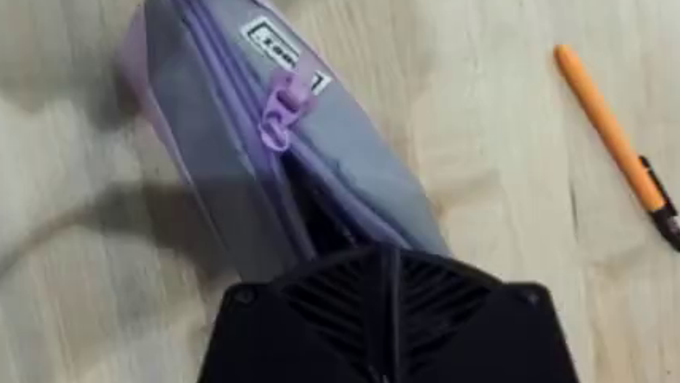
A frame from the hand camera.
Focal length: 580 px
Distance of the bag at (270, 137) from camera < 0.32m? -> Yep
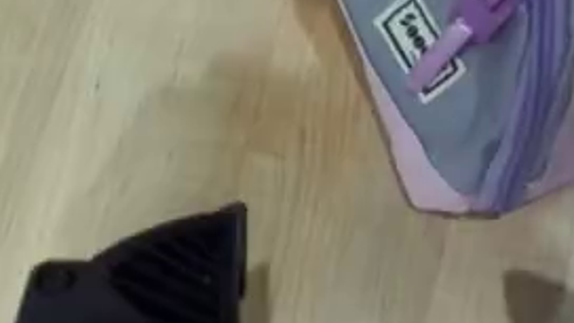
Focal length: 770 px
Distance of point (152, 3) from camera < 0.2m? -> Nope
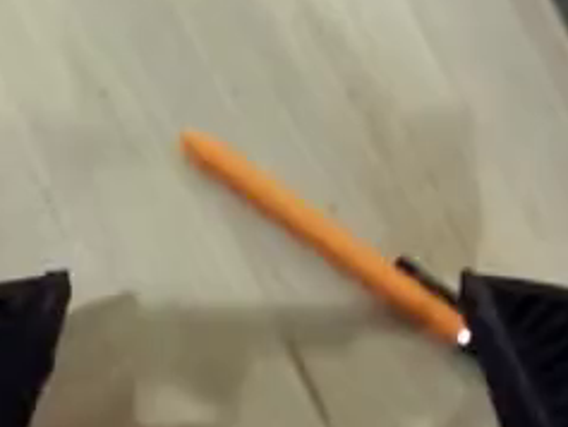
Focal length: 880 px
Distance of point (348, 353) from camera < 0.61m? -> Yep
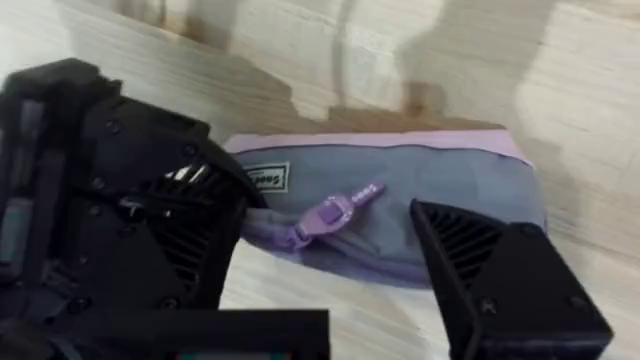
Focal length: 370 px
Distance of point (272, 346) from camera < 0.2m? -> Yep
